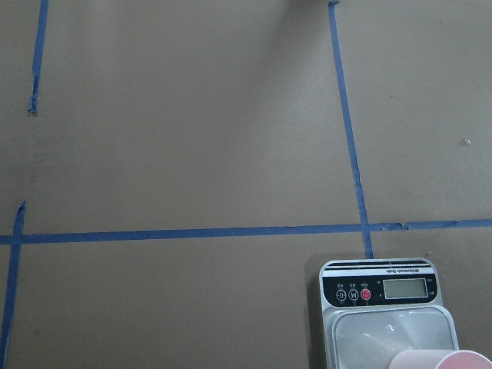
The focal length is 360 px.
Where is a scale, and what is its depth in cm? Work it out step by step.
Pixel: (383, 310)
Opposite edges: (323, 317), (444, 307)
Span in the image = √((444 − 323)² + (317 − 307)²) = 121 px
Physical span ≈ 13.9 cm
Distance = focal length × physical span ÷ span in the image = 360 × 13.9 ÷ 121 = 41.4 cm
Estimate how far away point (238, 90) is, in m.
0.475
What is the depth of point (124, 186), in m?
0.416
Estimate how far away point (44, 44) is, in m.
0.448
